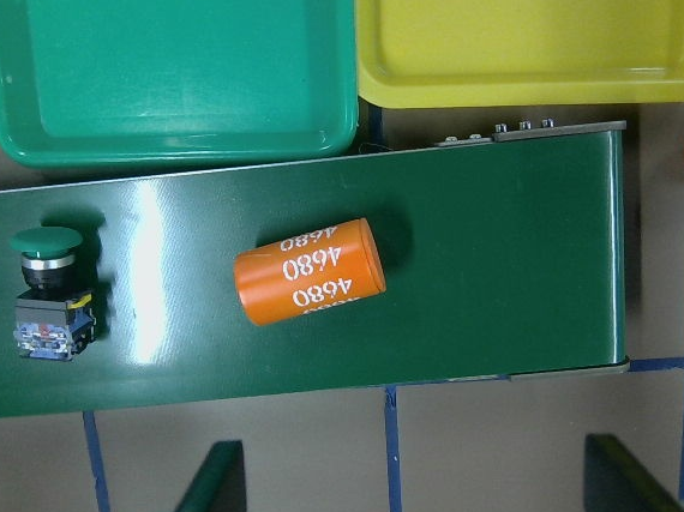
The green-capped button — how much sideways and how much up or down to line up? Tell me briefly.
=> 8.2 inches left and 1.7 inches up in the tool frame.
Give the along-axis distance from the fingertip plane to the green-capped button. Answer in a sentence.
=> I'd say 6.9 inches.
